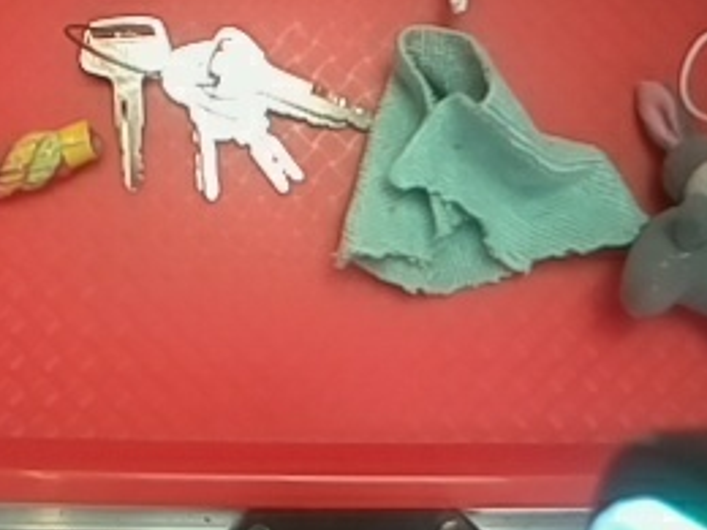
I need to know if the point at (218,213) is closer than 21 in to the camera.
Yes.
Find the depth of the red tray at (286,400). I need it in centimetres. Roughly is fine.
About 29 cm.
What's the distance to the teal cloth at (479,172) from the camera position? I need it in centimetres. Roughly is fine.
About 28 cm.
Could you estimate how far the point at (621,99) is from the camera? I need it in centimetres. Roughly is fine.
About 31 cm.
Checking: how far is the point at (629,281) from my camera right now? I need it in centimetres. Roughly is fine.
About 28 cm.
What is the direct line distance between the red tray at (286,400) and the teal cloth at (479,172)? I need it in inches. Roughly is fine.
About 4 in.
